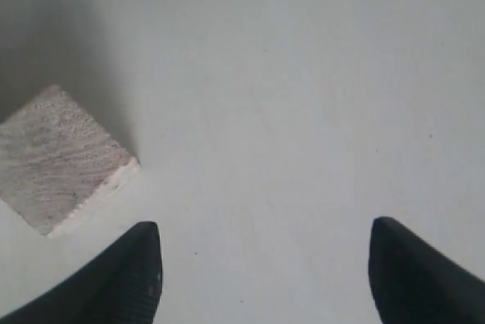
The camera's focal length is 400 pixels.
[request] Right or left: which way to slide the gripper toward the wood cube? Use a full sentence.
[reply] With the gripper as reference, the wood cube sits to the left.
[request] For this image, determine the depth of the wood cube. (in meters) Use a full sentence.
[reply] Seen from the camera, the wood cube lies at a depth of 0.177 m.
